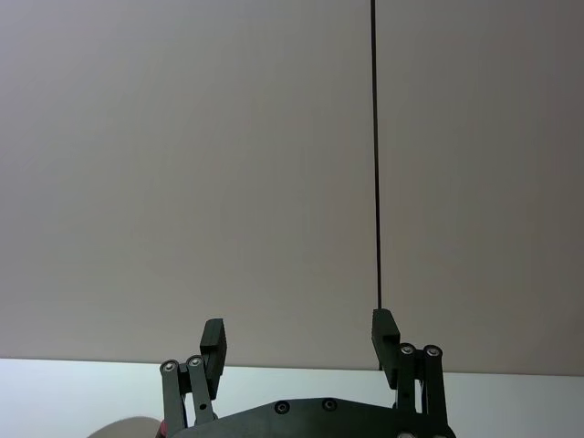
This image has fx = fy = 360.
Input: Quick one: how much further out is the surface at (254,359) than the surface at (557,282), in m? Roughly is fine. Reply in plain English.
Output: By about 0.11m.
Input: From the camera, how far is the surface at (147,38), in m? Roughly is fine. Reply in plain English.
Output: The camera is 0.39m from the surface at (147,38).
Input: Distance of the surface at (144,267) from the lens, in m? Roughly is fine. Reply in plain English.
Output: Looks like 0.49m.
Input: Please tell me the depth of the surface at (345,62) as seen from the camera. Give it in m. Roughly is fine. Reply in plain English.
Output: Roughly 0.37m from the viewpoint.
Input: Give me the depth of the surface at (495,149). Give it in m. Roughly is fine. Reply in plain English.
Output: Estimated at 0.37m.
